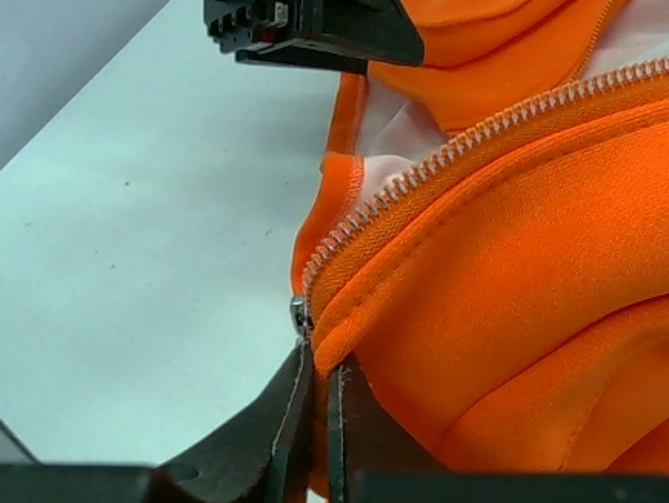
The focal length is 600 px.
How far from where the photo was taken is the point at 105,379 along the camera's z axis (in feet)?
1.30

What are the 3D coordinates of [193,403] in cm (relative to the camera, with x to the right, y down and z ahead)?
(-8.3, 8.9, 34.8)

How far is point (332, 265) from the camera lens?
0.407 ft

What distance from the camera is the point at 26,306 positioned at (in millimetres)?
499

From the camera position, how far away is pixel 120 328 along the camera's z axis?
0.42 m

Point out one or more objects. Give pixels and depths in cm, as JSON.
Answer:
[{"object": "zipper teeth", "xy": [548, 97], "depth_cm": 11.9}]

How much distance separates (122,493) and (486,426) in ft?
0.38

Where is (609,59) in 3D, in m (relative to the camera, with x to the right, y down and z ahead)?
(0.166, -0.115, 0.366)

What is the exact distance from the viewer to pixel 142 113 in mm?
635

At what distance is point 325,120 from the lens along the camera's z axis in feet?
1.56

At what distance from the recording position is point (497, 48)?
40.1 centimetres

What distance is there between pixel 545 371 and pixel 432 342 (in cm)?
2.6

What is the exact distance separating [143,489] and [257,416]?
65 mm

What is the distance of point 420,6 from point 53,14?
0.52 meters

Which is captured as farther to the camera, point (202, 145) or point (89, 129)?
point (89, 129)

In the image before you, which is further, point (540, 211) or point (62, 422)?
point (62, 422)

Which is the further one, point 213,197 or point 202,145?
point 202,145

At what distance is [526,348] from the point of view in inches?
4.99
